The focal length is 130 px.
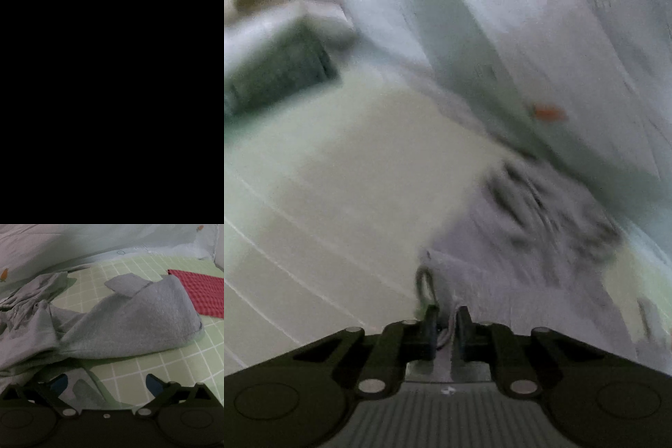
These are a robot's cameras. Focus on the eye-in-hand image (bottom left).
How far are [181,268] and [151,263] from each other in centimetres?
9.9

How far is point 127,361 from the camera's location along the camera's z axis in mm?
177

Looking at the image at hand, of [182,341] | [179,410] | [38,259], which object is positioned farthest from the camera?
[38,259]

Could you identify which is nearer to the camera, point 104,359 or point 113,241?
point 104,359

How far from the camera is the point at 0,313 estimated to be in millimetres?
292

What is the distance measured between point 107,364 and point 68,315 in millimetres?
136

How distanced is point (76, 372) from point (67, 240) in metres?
0.40

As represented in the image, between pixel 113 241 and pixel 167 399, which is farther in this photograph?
pixel 113 241

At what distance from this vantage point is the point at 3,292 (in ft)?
1.27

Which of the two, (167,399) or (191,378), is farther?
(191,378)

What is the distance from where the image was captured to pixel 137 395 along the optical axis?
0.15 m

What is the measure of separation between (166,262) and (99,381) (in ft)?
1.38

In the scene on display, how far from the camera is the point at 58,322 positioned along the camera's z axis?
0.23m

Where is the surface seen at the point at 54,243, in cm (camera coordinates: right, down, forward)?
(-17.9, -30.2, 30.3)

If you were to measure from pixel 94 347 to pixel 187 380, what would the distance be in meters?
0.14

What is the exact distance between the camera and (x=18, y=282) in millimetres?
369

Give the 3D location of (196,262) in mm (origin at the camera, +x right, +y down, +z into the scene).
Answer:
(336, -303, 370)

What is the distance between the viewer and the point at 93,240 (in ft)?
1.13

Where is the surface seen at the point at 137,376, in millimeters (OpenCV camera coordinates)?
(34, 54, 162)

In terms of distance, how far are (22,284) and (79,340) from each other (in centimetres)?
41.4

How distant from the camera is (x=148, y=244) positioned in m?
0.39

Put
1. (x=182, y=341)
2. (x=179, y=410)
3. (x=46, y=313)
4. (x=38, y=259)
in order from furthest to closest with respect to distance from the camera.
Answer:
(x=38, y=259) > (x=46, y=313) > (x=182, y=341) > (x=179, y=410)

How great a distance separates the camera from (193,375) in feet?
0.49
